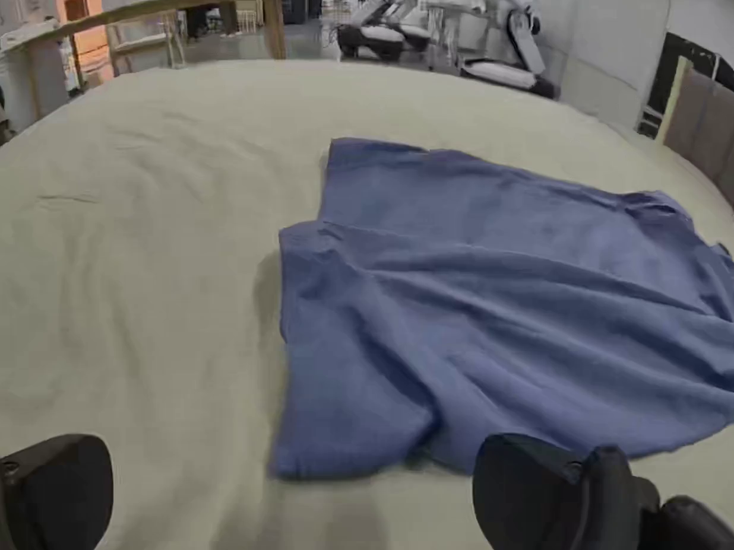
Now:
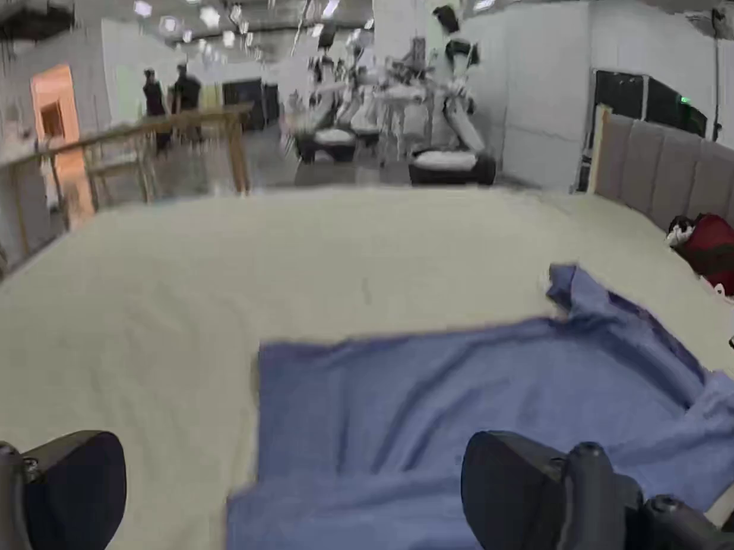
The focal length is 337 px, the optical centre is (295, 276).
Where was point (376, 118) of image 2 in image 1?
[427, 24]
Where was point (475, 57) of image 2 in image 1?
out of view
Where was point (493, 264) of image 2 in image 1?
[583, 170]
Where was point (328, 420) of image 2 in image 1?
[418, 315]
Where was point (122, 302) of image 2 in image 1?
[126, 153]
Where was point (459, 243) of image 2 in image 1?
[541, 141]
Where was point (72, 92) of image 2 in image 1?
out of view
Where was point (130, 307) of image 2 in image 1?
[135, 156]
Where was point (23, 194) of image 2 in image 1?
[39, 77]
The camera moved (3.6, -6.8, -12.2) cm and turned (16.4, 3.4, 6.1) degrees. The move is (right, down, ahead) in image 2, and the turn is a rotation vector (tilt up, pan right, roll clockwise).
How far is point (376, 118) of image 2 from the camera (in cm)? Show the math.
Same point in image 1: (427, 24)
Lens distortion: too large to triangulate
Depth by eye ≈ 448.5 cm
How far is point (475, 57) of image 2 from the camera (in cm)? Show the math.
Same point in image 1: out of view, so can't triangulate
Depth by eye ≈ 191.9 cm
